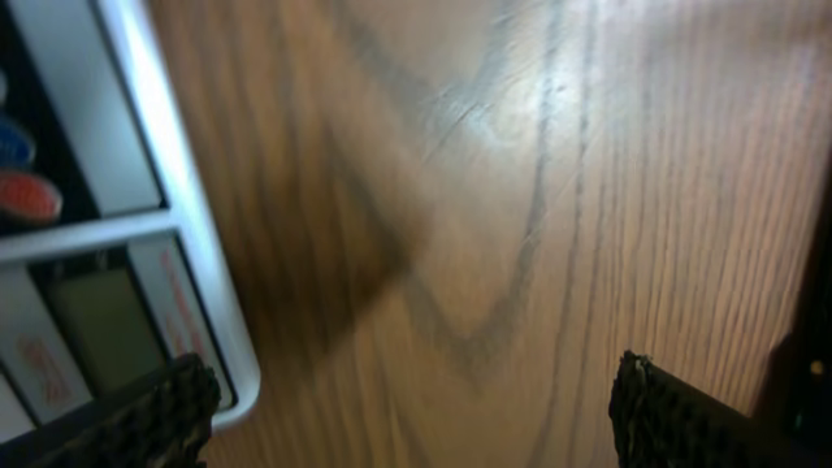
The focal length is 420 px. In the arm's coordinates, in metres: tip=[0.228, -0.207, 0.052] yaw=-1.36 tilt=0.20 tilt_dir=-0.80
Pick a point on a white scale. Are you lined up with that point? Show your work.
White scale: at (120, 299)
Going straight down, the gripper lands at: (386, 265)
Gap right in the image: about -0.081 m
Gap up in the image: about 0.003 m
Image right, in the arm's axes = (cos(yaw), sin(yaw)) = (cos(-1.36), sin(-1.36)) = (0.209, -0.978)
Image up, in the arm's axes = (-sin(yaw), cos(yaw)) = (0.978, 0.209)
Move = gap right * image right + gap up * image up = -0.081 * (0.209, -0.978) + 0.003 * (0.978, 0.209) = (-0.014, 0.080) m
Goal = tip + move = (0.228, -0.207) + (-0.014, 0.080) = (0.214, -0.127) m
Distance to move = sqrt((-0.014)^2 + 0.080^2) = 0.081 m
Lined up (within 0.02 m)? 0.081 >= 0.02, so no
